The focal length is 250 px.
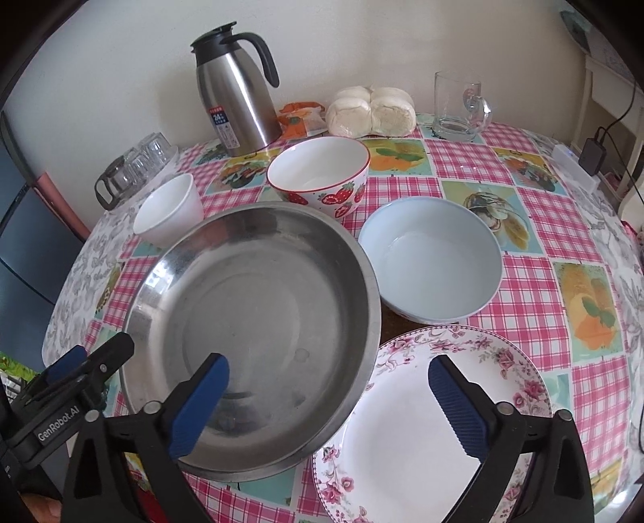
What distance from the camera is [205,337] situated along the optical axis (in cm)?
19.6

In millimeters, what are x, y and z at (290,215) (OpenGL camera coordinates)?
(-32, 61, -212)

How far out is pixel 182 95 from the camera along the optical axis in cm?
42.6

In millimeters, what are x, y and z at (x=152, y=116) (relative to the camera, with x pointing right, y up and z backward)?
(-515, 496, -466)

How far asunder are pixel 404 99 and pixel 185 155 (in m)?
0.552

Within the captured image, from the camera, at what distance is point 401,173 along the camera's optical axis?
0.981ft

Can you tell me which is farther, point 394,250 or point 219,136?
point 219,136

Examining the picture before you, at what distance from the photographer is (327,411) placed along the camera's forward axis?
0.132 m

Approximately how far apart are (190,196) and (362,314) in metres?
0.273

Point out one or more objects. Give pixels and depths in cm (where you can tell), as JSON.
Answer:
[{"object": "strawberry bowl", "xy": [317, 176], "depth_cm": 30.4}, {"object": "steel dish", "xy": [254, 322], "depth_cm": 19.6}, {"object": "pale blue bowl", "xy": [430, 260], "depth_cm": 19.7}, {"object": "floral plate", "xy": [426, 427], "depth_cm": 15.0}, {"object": "glass mug", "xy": [459, 109]}]

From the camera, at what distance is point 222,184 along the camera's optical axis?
37.1 centimetres

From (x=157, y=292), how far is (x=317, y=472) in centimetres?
21.7

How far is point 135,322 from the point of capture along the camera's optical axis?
18.7cm

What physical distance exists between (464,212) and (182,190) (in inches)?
15.09

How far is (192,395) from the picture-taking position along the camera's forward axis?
0.241 ft

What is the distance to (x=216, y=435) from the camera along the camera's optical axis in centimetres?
14.6

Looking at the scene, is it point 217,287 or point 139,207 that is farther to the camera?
point 139,207
